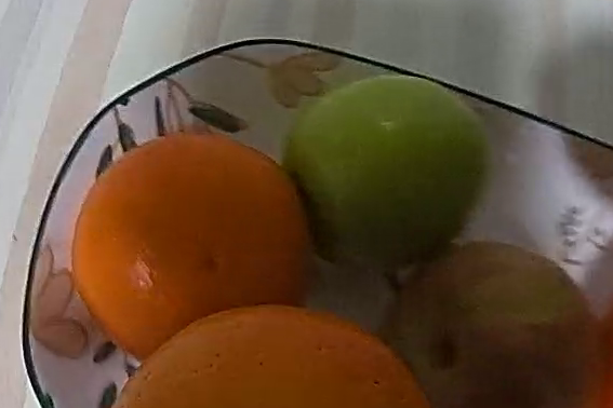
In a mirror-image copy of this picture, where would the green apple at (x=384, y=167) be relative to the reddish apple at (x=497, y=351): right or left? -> Right
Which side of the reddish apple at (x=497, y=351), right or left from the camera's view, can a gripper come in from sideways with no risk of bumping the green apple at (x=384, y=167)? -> Right
